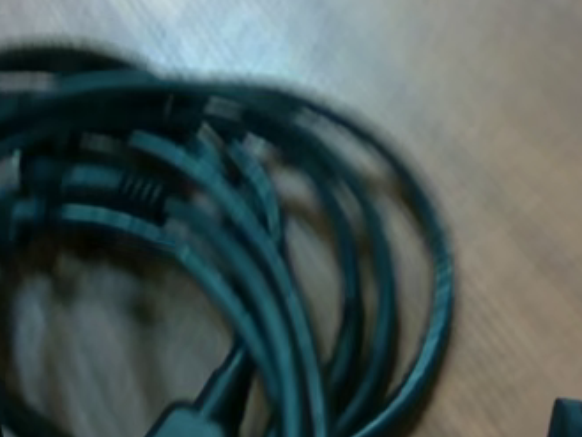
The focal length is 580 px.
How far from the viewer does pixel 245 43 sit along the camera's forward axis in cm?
17.9

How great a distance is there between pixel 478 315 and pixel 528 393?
0.067 ft

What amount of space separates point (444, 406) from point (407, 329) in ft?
0.06

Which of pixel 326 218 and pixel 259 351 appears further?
pixel 326 218

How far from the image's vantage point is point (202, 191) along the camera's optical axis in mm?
141

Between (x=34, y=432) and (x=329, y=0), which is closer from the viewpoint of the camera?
(x=34, y=432)

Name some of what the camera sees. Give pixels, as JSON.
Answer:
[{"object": "cables", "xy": [252, 255]}]

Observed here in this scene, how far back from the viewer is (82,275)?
0.15 m

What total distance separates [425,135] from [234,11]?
0.245 ft

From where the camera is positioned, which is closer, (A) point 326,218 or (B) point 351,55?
(A) point 326,218

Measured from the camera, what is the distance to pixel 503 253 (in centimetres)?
14.6

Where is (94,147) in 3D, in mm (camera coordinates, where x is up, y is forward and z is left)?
(18, 145, 50)

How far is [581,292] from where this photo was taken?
0.462ft

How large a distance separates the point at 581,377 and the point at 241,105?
104 mm

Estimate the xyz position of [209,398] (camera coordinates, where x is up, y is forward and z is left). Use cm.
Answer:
(-3.4, 10.9, 1.5)

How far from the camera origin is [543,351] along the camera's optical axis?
0.14 m

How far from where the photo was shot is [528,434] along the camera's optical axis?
0.417 feet

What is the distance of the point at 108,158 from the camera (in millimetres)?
145
